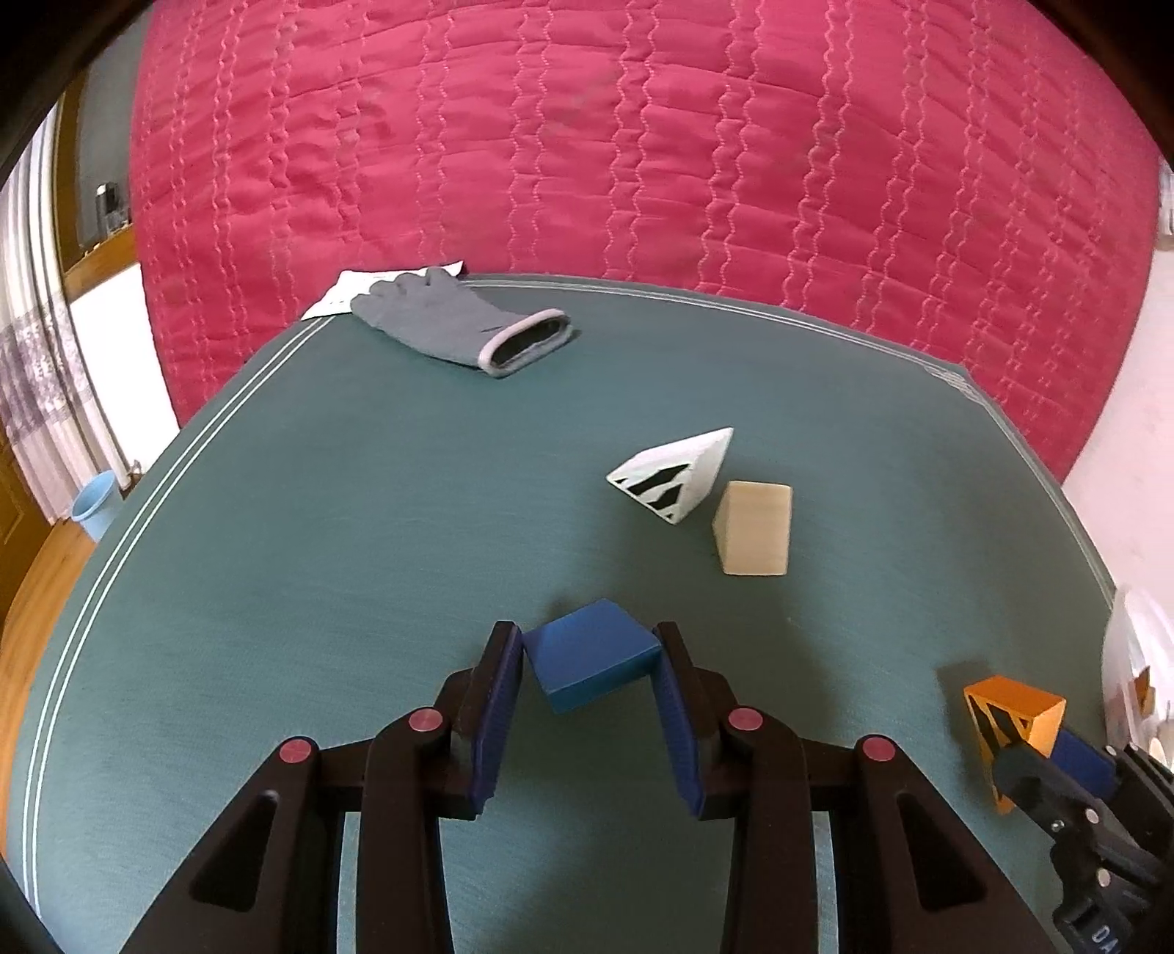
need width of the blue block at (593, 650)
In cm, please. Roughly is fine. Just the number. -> 3
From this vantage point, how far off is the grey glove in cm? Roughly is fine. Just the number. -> 30
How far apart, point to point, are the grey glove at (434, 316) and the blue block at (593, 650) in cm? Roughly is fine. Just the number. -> 28
